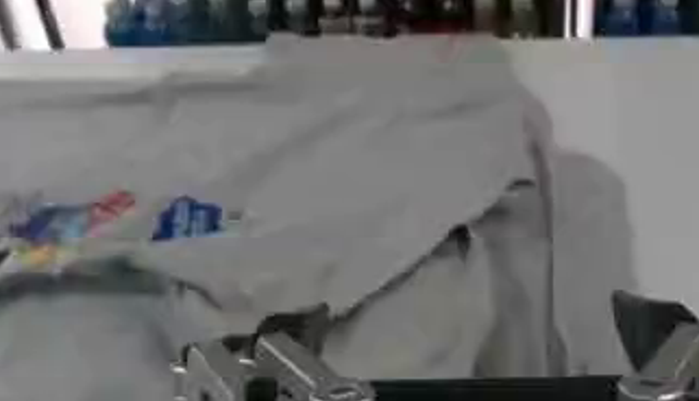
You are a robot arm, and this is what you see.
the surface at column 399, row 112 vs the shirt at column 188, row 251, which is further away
The surface at column 399, row 112.
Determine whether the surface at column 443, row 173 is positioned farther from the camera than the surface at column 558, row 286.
Yes.
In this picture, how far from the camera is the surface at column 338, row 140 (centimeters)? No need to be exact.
Roughly 46 centimeters.
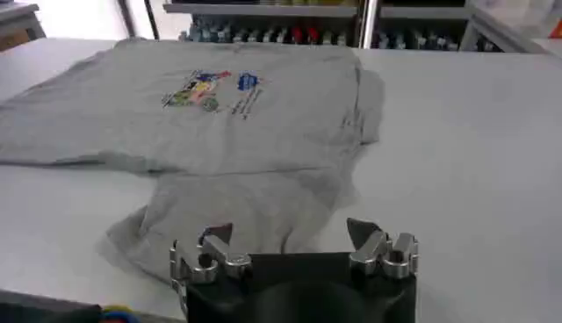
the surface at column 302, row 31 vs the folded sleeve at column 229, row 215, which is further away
The surface at column 302, row 31.
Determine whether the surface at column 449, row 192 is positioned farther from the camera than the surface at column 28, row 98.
No.
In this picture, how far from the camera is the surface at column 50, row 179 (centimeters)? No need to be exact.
Roughly 32 centimeters.
